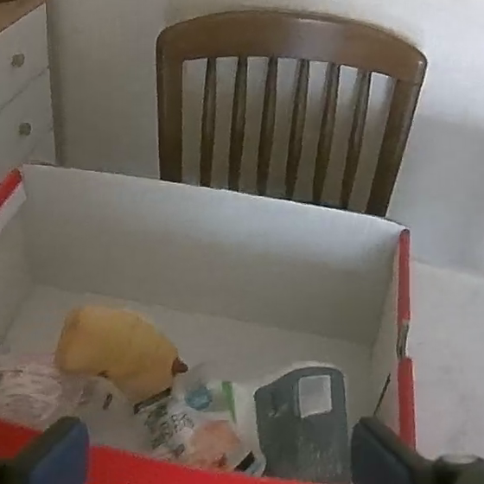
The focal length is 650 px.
### To crop the yellow plush toy out of this picture while leaving the dark grey pack in, which edge, left or right, should the crop come from?
A: left
B: right
A

### A vertical line sweeps across the photo from left to right. Which does it reach last, the dark grey pack or the snack pouch?
A: the dark grey pack
B: the snack pouch
A

### Going by the picture, should the yellow plush toy be shifted right or left to make it more off-centre?
A: right
B: left
B

